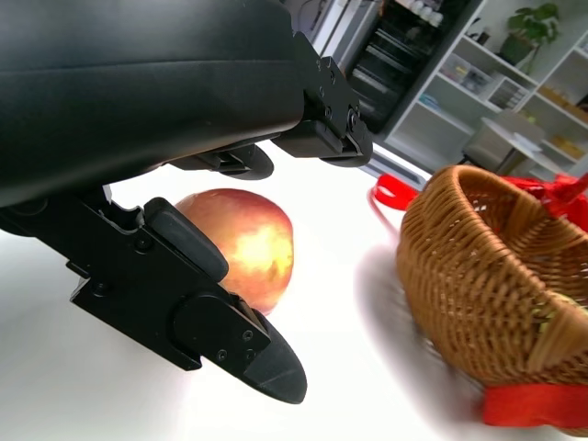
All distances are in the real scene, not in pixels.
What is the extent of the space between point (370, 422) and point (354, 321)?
0.07m

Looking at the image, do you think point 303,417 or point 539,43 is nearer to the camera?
point 303,417

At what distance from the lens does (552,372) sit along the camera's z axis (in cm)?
18.0

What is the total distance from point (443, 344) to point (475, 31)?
3.60 meters

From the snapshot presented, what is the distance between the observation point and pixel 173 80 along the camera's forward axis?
64 mm

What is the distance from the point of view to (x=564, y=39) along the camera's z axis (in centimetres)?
295.2

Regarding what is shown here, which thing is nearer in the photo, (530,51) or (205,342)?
(205,342)

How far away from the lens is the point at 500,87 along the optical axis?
3221 millimetres

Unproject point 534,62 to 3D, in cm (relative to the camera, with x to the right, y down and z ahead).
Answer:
(204.5, -137.3, 313.8)

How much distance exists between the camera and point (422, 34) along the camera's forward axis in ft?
10.22

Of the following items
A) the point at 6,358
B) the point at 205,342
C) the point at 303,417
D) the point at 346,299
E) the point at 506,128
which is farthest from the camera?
the point at 506,128

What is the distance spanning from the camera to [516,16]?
2.98 metres

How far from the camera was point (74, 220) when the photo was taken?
0.08 m

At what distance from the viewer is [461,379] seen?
0.24 metres

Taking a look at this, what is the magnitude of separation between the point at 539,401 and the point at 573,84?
3.96 m

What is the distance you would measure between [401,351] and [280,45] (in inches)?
8.39

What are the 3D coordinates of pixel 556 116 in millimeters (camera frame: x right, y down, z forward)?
(2329, -946, 3267)

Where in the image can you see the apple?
[243,246]
